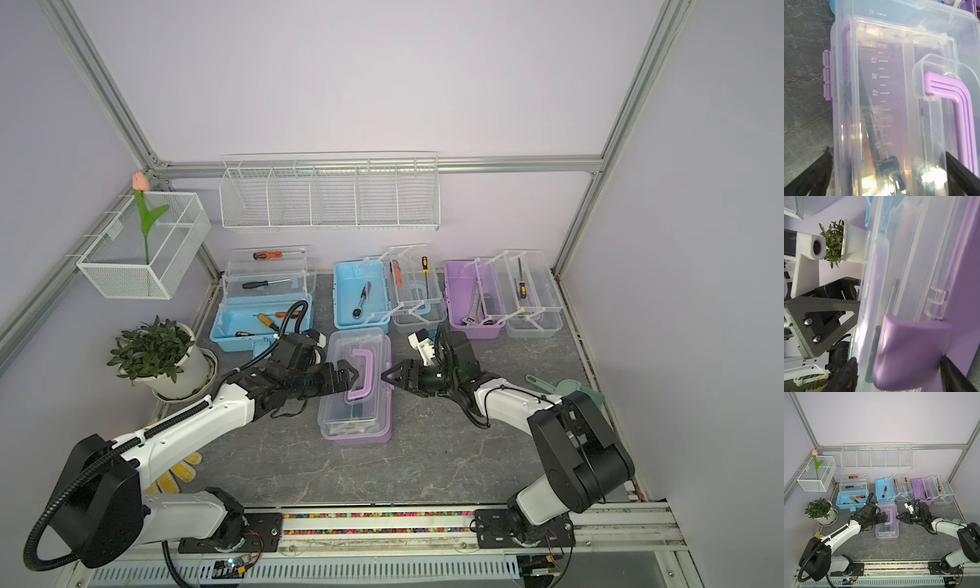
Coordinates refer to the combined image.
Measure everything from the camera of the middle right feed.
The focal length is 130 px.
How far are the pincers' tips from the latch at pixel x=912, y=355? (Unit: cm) Approx. 2.1 cm
